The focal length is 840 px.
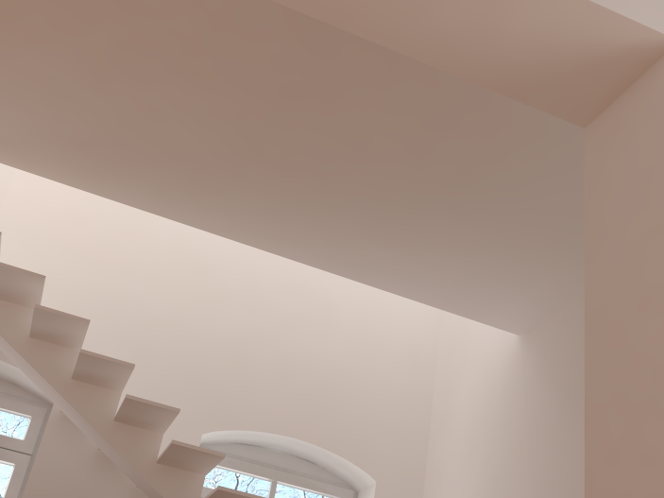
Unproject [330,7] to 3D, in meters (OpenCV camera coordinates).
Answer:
(-0.01, -0.81, 2.86)

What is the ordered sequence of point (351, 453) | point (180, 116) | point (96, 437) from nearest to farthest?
point (180, 116) < point (96, 437) < point (351, 453)

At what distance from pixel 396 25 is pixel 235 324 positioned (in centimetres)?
361

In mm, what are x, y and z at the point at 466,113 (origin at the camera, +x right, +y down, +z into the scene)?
(600, -603, 3778)

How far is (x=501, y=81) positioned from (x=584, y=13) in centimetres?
40

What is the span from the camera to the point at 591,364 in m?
2.62

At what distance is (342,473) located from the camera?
616 centimetres

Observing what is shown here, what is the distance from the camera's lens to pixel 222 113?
403 cm

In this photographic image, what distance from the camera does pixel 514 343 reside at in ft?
18.0

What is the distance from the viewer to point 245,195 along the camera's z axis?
4575 mm

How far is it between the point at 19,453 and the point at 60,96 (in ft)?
8.54

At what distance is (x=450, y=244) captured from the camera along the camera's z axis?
4.68 metres

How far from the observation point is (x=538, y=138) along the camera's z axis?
384 centimetres

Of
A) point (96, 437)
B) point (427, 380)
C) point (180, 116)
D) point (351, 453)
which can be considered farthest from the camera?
point (427, 380)

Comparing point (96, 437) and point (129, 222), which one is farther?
point (129, 222)

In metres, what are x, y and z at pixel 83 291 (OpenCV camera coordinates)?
(-1.73, 0.30, 5.79)

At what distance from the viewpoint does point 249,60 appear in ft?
12.1

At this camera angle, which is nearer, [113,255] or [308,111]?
[308,111]

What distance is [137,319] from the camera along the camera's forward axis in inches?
230

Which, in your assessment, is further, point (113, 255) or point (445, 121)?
point (113, 255)

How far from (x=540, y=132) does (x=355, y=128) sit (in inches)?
33.4

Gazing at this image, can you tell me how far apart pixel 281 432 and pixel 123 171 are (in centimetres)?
229

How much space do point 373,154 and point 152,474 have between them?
2.23 meters
